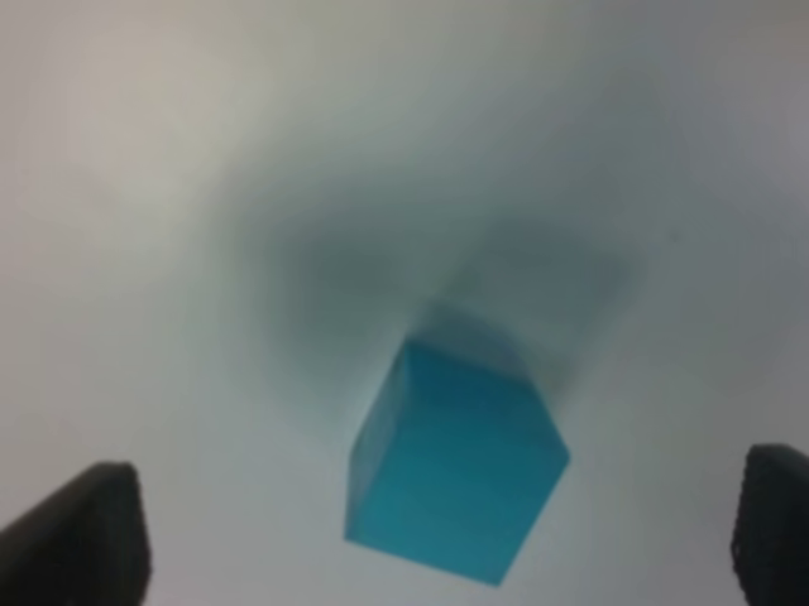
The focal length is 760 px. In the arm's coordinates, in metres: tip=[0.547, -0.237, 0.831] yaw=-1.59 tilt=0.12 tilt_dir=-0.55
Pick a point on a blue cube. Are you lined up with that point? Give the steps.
Blue cube: pixel (459, 461)
Spot straight below the gripper: (409, 388)
Error right in the picture ≈ 0.009 m
Error up in the picture ≈ -0.014 m
Picture right, in the arm's axes = (cos(yaw), sin(yaw)) = (cos(-1.59), sin(-1.59)) = (-0.019, -1.000)
Picture up, in the arm's axes = (-sin(yaw), cos(yaw)) = (1.000, -0.019)
Move = error right * picture right + error up * picture up = 0.009 * (-0.019, -1.000) + (-0.014) * (1.000, -0.019) = (-0.014, -0.009) m
New position = tip + move = (0.547, -0.237) + (-0.014, -0.009) = (0.533, -0.246) m
Length of the move = sqrt((-0.014)^2 + (-0.009)^2) = 0.017 m
Lined up (within 0.02 m)? 0.017 < 0.02, so yes
